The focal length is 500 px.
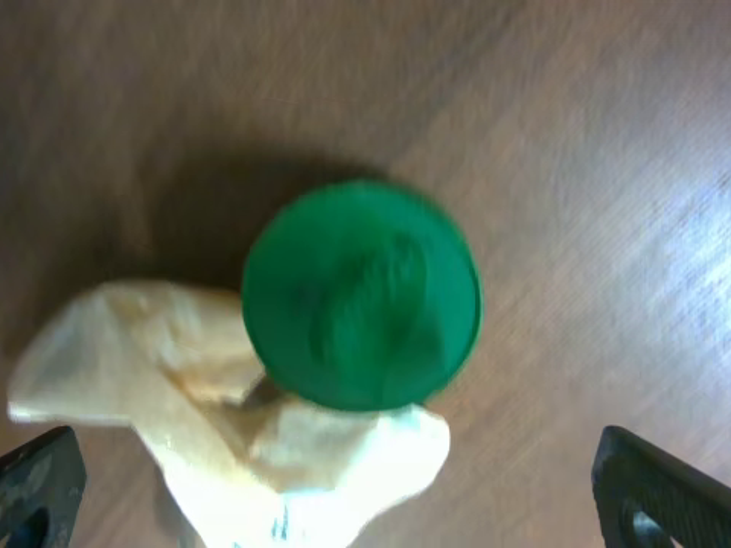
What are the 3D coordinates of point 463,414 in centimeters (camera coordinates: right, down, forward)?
(4.4, 6.4, 22.6)

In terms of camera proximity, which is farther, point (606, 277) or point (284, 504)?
point (606, 277)

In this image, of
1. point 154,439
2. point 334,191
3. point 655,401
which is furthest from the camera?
point 655,401

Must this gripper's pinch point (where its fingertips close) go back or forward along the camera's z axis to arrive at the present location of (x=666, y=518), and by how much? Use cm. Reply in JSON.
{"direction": "back", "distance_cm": 2.5}

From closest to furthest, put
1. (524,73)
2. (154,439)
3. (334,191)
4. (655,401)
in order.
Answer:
(334,191)
(154,439)
(524,73)
(655,401)

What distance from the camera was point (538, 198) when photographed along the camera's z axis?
7.95 inches

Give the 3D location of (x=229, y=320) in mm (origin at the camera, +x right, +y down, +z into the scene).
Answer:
(-49, 17, 175)

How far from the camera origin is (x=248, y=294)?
0.133 metres

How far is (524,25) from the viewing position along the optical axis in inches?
7.39

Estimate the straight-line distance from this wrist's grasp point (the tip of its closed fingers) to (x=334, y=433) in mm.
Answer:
104

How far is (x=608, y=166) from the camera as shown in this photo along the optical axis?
0.646ft

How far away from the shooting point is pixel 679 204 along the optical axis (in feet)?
0.651

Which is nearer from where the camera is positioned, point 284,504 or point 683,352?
point 284,504

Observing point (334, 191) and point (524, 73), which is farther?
point (524, 73)

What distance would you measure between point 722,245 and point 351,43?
0.167m

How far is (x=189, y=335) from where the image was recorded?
0.556ft

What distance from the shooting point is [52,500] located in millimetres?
76

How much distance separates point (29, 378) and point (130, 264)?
2.48 inches

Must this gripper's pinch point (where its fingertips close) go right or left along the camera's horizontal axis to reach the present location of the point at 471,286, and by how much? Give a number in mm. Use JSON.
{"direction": "right", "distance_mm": 32}

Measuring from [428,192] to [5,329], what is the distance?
21.7 cm

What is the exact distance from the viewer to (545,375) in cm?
21.9

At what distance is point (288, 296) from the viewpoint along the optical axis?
0.132m

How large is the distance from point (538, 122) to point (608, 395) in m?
0.120

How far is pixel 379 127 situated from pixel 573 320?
114 mm

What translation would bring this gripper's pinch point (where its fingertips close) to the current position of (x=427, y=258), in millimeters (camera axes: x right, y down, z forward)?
(20, -39, 32)

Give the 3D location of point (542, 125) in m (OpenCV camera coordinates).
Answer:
(0.069, -0.058, 0.195)

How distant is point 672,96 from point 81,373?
237 mm
